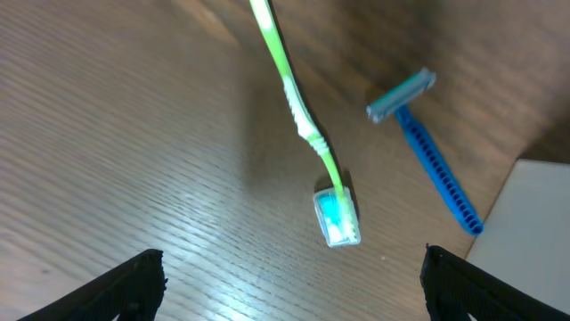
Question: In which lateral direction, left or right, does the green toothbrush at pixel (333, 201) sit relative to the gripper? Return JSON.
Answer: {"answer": "right"}

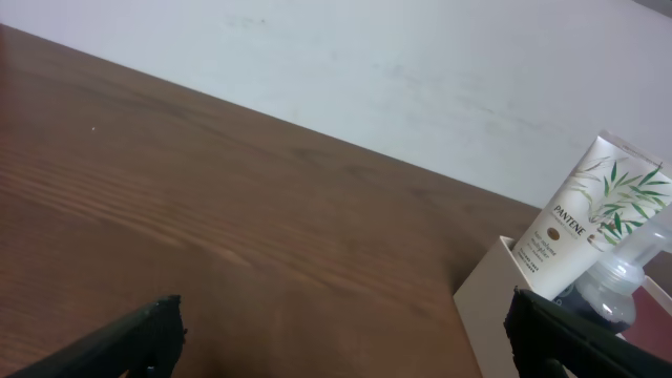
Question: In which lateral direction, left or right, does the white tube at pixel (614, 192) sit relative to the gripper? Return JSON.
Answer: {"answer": "right"}

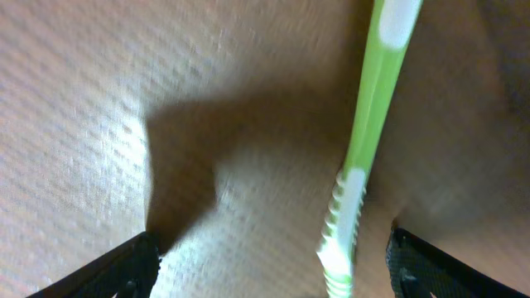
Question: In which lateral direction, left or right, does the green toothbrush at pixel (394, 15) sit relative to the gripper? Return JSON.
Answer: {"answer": "right"}

